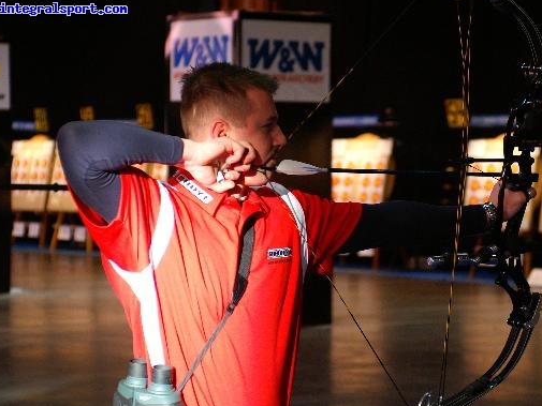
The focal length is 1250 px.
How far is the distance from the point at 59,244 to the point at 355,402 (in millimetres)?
11337

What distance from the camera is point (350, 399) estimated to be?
203 inches

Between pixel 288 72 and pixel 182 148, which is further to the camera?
pixel 288 72

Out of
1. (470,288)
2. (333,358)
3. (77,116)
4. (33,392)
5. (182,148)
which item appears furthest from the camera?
(77,116)

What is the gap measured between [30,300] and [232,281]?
24.1 feet

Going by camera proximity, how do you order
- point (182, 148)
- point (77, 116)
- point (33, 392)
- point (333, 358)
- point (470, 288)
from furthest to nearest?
1. point (77, 116)
2. point (470, 288)
3. point (333, 358)
4. point (33, 392)
5. point (182, 148)

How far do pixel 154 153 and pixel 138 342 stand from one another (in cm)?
33

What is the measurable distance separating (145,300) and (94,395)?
3.40 meters

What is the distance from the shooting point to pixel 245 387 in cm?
188

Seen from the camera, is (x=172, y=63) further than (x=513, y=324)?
Yes

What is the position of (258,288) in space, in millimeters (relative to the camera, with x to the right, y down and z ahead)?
(-20, 131, 1913)

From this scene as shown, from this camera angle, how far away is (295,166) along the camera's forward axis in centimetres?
190

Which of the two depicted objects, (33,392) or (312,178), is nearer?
(33,392)

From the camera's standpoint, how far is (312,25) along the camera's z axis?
7.19m

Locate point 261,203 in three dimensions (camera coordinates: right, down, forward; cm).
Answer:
(-2, 0, 198)

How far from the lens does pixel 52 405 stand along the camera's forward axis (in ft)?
16.4

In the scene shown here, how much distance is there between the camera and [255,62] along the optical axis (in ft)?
23.2

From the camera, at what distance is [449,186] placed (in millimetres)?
12091

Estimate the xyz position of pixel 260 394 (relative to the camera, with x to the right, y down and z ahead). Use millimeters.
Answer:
(-16, 290, 1891)

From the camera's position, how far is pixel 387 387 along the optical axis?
546cm

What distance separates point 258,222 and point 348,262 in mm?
11339

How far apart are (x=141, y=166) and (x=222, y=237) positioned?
12906mm

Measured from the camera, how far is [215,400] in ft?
6.12
